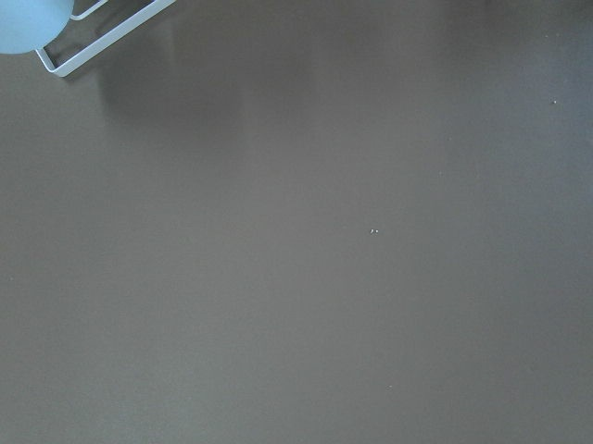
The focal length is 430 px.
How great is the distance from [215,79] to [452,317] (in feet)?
0.91

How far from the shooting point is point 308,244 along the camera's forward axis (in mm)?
358

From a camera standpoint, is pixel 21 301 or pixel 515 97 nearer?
pixel 515 97

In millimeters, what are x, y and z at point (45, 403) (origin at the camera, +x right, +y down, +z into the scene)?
(-224, 160, 383)

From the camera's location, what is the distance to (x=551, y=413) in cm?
35.0

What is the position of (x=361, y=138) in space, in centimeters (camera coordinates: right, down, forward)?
(5.3, -7.0, 35.1)

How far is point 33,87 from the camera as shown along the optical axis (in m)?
0.37

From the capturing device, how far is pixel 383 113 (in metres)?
0.35

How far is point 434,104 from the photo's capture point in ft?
1.13

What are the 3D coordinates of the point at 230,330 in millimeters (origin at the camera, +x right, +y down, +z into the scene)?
(-57, 90, 367)

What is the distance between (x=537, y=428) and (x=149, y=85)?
42.9cm

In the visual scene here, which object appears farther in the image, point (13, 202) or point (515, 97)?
point (13, 202)

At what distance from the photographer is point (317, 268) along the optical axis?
359 millimetres

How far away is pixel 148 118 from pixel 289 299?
0.633 feet

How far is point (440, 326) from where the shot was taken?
1.159 feet

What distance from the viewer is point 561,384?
348 millimetres

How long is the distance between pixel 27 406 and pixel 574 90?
1.757 ft

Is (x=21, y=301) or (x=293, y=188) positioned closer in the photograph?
(x=293, y=188)

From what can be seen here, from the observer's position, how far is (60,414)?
0.38 metres

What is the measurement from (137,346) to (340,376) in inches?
6.94

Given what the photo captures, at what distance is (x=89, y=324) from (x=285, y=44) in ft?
0.96
